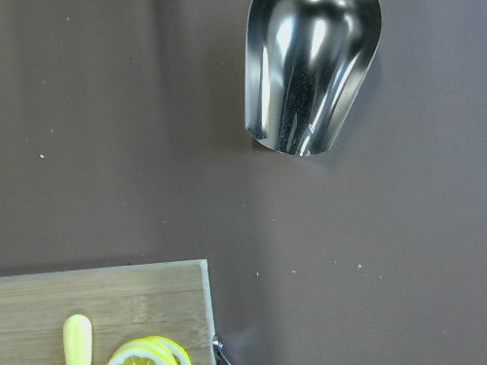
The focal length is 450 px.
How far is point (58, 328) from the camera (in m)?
0.358
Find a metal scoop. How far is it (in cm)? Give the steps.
Position in the image: (311, 58)
Edge pixels: (246, 26), (380, 31)
Span in pixels = sqrt((380 - 246)^2 + (31 - 26)^2) = 134 px
Physical span ≈ 9.6 cm
Depth = focal length * physical span / span in pixels = 450 * 9.6 / 134 = 32.2 cm
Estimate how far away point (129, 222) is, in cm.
37.2
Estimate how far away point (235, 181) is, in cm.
36.5
